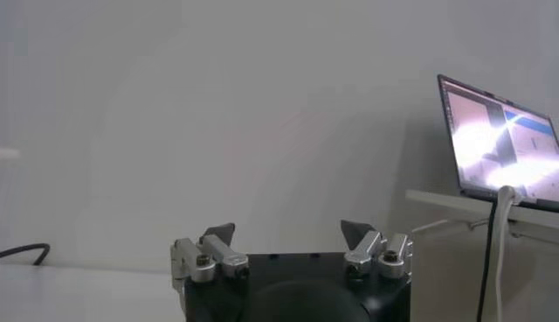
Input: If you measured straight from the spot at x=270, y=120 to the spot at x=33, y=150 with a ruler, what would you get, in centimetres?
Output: 39.0 cm
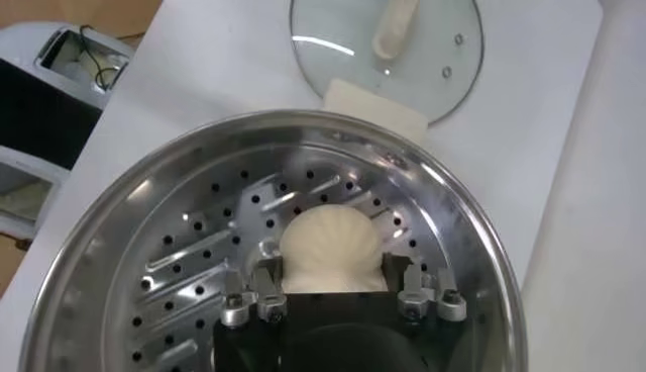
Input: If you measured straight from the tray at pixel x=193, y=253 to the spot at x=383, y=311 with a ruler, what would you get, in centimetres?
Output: 17.1 cm
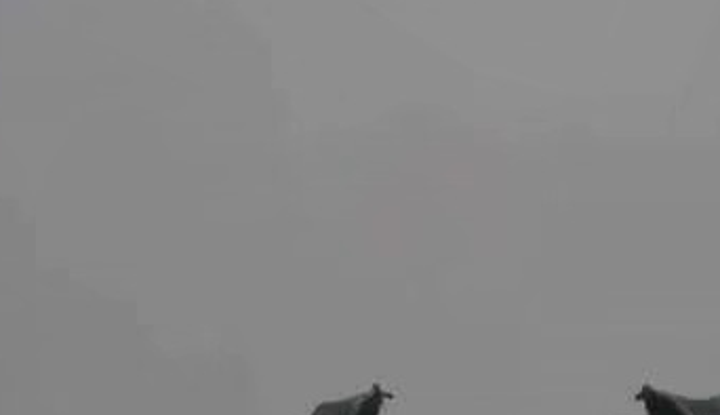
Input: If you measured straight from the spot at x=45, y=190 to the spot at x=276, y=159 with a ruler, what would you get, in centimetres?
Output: 20.9 cm
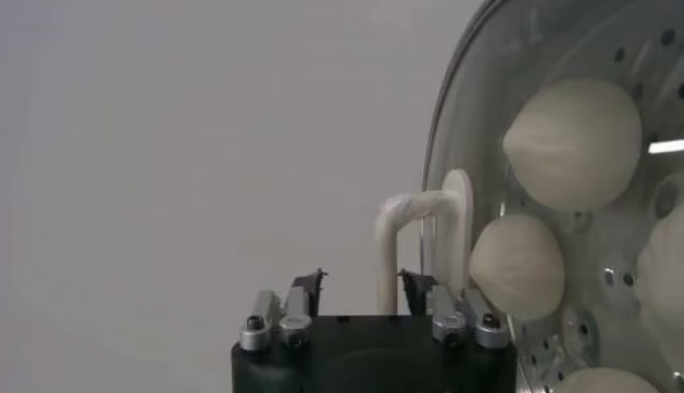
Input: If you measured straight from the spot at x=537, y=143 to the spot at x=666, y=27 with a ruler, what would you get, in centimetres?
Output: 7.3 cm
